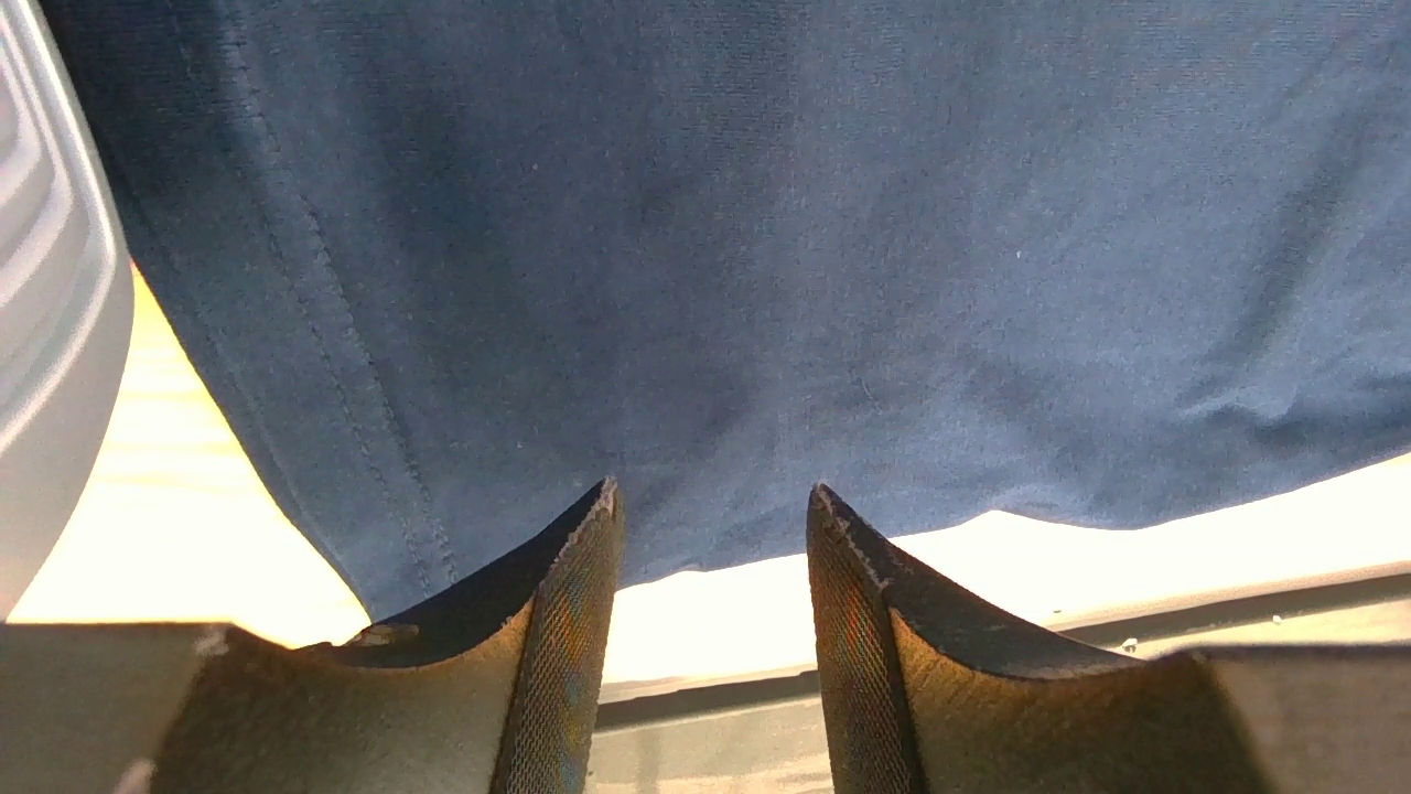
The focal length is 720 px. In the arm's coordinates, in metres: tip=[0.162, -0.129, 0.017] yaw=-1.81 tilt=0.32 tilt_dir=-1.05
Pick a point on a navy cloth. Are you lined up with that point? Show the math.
Navy cloth: at (952, 255)
Where the gripper would land: (698, 453)
Offset right in the image ≈ 0.052 m
Offset up in the image ≈ 0.044 m
Image right, in the arm's axes = (cos(yaw), sin(yaw)) = (cos(-1.81), sin(-1.81)) = (-0.237, -0.972)
Image up, in the arm's axes = (-sin(yaw), cos(yaw)) = (0.972, -0.237)
Move = offset right * image right + offset up * image up = 0.052 * (-0.237, -0.972) + 0.044 * (0.972, -0.237) = (0.030, -0.061) m
New position = tip + move = (0.162, -0.129) + (0.030, -0.061) = (0.192, -0.190) m
Distance to move = sqrt(0.030^2 + (-0.061)^2) = 0.068 m
Lined up (within 0.02 m)? 0.068 >= 0.02, so no
